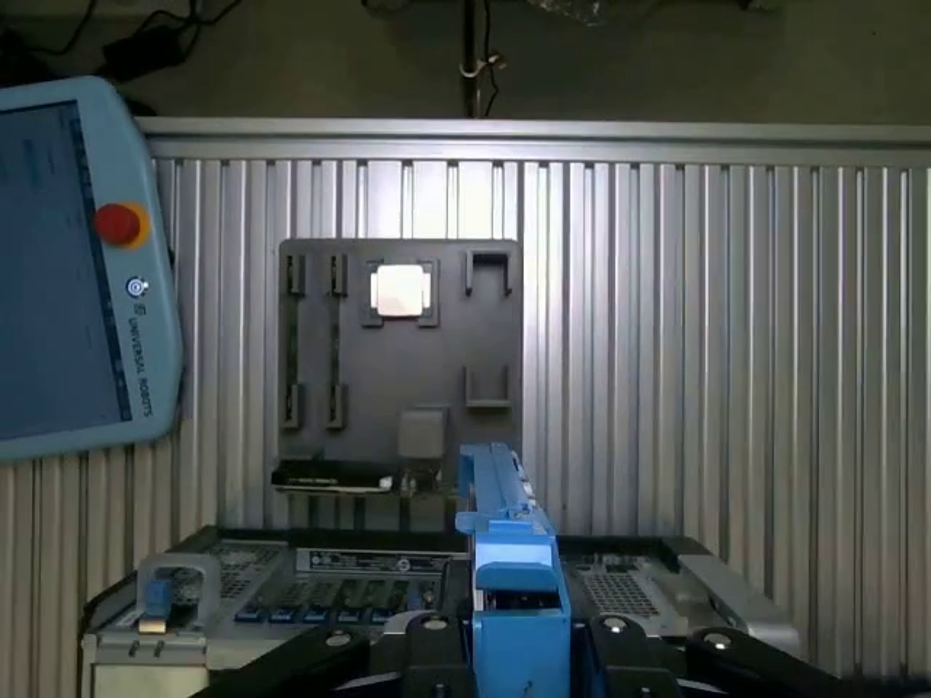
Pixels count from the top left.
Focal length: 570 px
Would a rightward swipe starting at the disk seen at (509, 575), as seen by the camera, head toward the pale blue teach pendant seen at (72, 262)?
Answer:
no
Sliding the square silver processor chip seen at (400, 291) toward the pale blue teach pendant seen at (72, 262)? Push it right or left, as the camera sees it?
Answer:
left
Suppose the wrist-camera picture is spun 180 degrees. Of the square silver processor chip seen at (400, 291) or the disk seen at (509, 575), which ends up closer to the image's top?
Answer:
the disk
